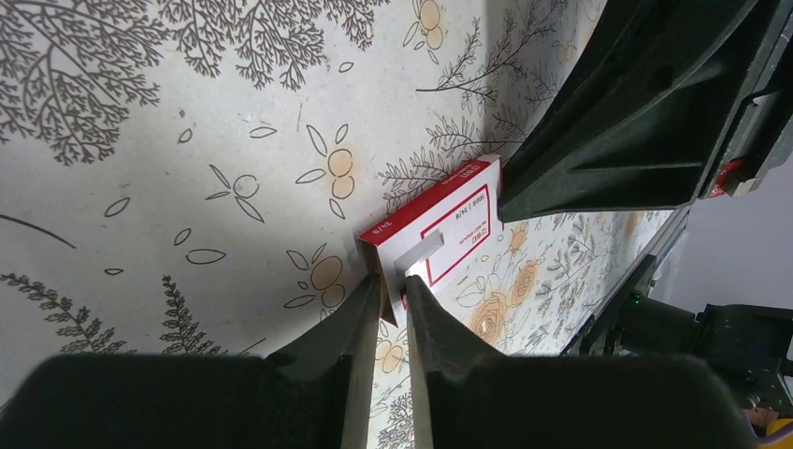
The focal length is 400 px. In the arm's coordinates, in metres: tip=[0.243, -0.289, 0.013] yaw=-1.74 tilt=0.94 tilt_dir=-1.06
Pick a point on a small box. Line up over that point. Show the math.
Small box: at (453, 210)
Where the gripper would land: (392, 279)
Error right in the image: about 0.029 m
Error up in the image: about 0.021 m
Image right, in the arm's axes = (cos(yaw), sin(yaw)) = (cos(-1.74), sin(-1.74)) = (-0.168, -0.986)
Image up, in the arm's axes = (-sin(yaw), cos(yaw)) = (0.986, -0.168)
Move = error right * image right + error up * image up = 0.029 * (-0.168, -0.986) + 0.021 * (0.986, -0.168) = (0.016, -0.032) m
New position = tip + move = (0.243, -0.289) + (0.016, -0.032) = (0.259, -0.321) m
Length of the move = sqrt(0.016^2 + (-0.032)^2) = 0.036 m
Already lined up (within 0.02 m)? 0.036 >= 0.02, so no
